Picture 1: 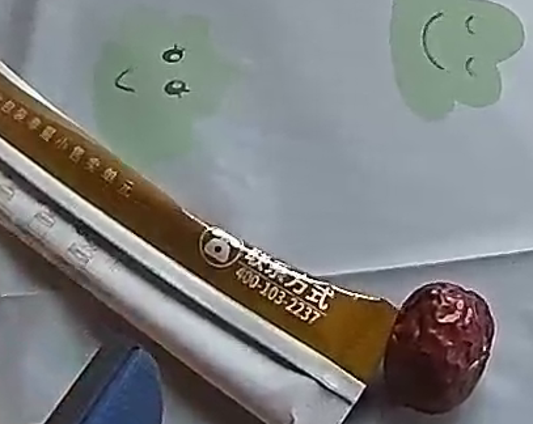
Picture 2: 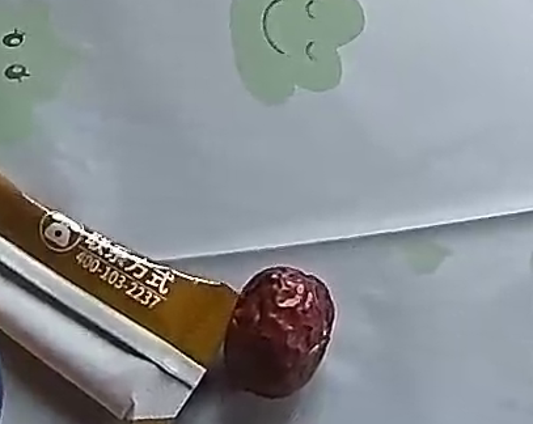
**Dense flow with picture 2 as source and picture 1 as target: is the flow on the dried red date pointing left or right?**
Right

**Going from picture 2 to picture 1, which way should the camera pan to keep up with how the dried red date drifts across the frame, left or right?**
Right

